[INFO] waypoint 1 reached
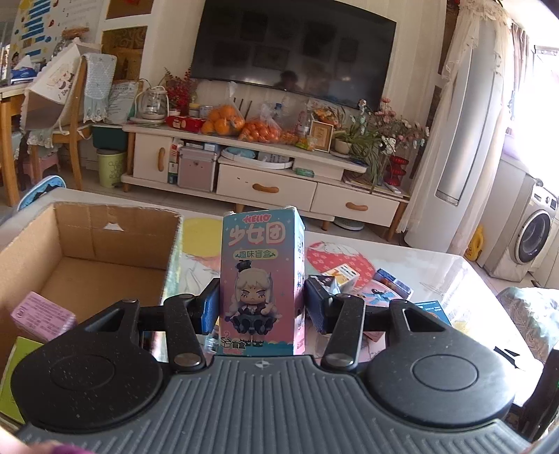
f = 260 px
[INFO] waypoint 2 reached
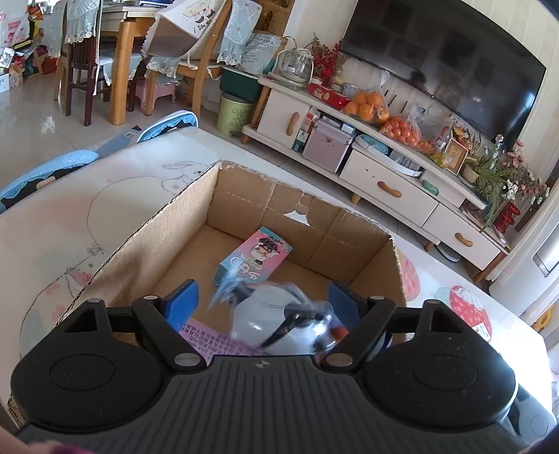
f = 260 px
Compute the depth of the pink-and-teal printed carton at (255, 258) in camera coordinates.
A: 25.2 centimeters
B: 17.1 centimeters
A
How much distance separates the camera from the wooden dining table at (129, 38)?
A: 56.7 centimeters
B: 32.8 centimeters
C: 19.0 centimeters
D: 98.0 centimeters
D
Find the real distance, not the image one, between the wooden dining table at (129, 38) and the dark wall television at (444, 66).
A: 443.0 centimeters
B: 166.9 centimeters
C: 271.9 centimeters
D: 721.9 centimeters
B
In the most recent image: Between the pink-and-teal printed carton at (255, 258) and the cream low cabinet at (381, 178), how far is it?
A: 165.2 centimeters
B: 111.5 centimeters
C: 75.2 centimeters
B
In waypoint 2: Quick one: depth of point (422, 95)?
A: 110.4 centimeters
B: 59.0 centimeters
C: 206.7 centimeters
A
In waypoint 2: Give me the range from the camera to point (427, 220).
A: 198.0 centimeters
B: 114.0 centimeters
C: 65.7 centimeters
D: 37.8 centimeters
B
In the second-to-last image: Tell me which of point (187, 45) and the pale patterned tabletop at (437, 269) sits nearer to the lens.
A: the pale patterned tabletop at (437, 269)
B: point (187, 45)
A
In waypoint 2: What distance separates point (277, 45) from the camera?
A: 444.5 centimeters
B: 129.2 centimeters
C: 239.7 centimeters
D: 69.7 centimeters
B
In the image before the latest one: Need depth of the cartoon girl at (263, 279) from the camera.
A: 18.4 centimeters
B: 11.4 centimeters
B
